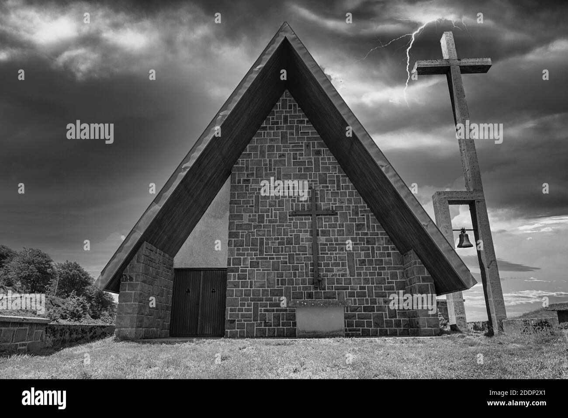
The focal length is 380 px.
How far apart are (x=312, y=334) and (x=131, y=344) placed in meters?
4.43

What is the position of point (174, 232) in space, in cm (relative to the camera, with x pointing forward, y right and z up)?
(1133, -328, -71)

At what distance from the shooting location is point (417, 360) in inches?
244

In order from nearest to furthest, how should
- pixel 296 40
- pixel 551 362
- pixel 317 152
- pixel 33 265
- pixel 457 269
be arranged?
pixel 551 362 → pixel 457 269 → pixel 296 40 → pixel 317 152 → pixel 33 265

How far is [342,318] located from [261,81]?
726 centimetres

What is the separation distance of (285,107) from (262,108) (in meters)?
1.30

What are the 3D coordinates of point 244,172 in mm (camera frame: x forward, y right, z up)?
(13094, -1375, 1276)

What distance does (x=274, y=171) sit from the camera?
13.1 m

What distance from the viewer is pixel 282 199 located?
506 inches

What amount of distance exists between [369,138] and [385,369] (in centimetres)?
629

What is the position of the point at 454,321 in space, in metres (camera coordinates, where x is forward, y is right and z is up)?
(11.11, 5.02, -3.33)

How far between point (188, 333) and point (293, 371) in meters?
7.36

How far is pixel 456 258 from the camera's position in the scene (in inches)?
372

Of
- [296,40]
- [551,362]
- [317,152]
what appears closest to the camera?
[551,362]

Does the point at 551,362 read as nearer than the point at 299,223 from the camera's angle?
Yes

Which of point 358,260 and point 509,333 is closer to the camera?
point 509,333

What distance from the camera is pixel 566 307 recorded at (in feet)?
34.1

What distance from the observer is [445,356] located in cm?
646

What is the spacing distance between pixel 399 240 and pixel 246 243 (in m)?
4.83

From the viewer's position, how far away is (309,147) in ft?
43.3

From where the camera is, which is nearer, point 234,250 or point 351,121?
point 351,121

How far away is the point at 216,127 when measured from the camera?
9.94 meters

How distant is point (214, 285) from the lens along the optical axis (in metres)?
12.4
